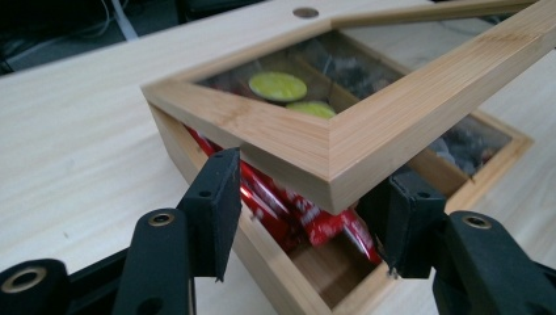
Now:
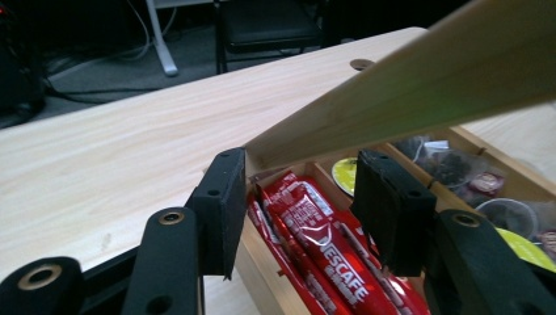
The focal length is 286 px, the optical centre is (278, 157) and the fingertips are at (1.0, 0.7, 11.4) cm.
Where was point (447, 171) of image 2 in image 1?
[350, 79]
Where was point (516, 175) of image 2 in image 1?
[401, 76]
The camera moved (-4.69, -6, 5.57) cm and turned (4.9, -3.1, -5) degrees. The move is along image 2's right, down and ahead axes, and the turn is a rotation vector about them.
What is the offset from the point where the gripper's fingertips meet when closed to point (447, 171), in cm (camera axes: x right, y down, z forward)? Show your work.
In image 1: (350, 79)
Lens distortion: small
Without the rotation = (350, 79) rotated by (-4.9, 3.1, 5) degrees = (371, 111)
Parallax in x = 371 - 447 = -76 px
Pixels from centre = 371 - 278 = 93 px
Depth = (focal length · move right - pixels from centre · move ahead) / parallax = (286 · (-4.69) - 93 · 5.57) / (-76) = (-1341.34 - 518.01) / (-76) = -1859.35 / (-76) = 24.5 cm
Right of the camera ≈ 14.7 cm
Down from the camera ≈ 1.2 cm
Offset = (right, down, depth) - fingertips = (14.7, 1.2, 24.5) - (1.0, 0.7, 11.4) = (13.7, 0.5, 13.1) cm
Between the fingers? no
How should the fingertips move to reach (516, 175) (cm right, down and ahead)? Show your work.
In image 1: (401, 76)
Lens distortion: small
Without the rotation = (401, 76) rotated by (-4.9, 3.1, 5) degrees = (423, 112)
Parallax in x = 423 - 516 = -93 px
Pixels from centre = 423 - 278 = 145 px
Depth = (focal length · move right - pixels from centre · move ahead) / parallax = (286 · (-4.69) - 145 · 5.57) / (-93) = (-1341.34 - 807.65) / (-93) = -2148.99 / (-93) = 23.1 cm
Right of the camera ≈ 19.5 cm
Down from the camera ≈ 1.4 cm
Offset = (right, down, depth) - fingertips = (19.5, 1.4, 23.1) - (1.0, 0.7, 11.4) = (18.5, 0.7, 11.7) cm
Between the fingers? no
